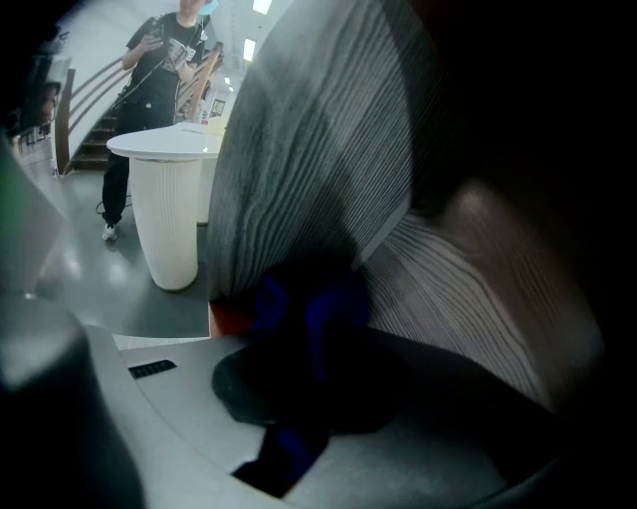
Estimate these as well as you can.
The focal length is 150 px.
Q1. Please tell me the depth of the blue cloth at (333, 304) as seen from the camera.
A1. The depth is 11.2cm.

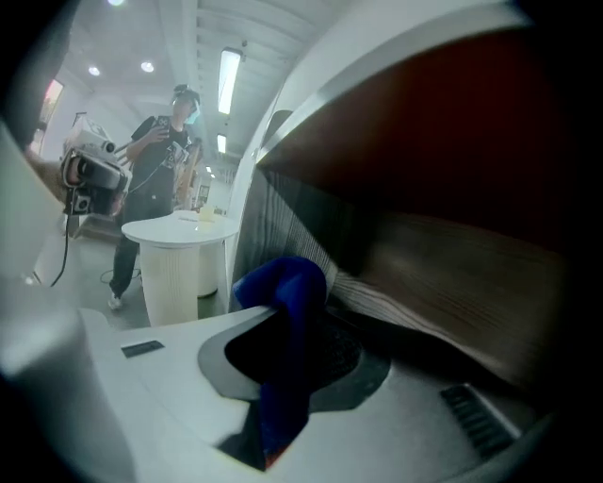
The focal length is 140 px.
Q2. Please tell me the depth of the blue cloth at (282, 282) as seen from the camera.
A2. The depth is 11.1cm.

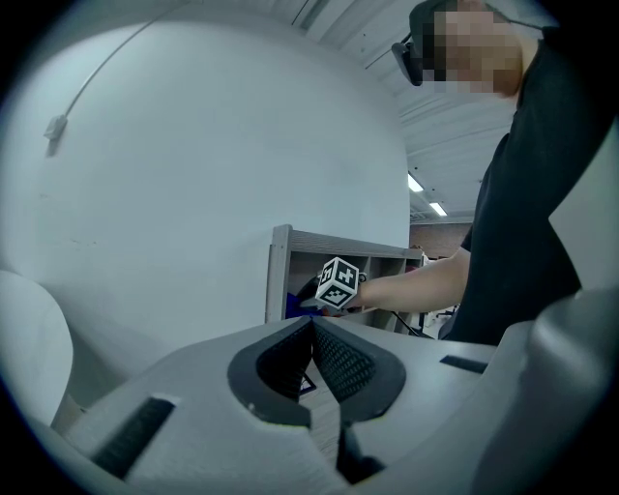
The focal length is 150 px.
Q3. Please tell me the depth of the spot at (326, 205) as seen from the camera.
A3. The depth is 56.0cm.

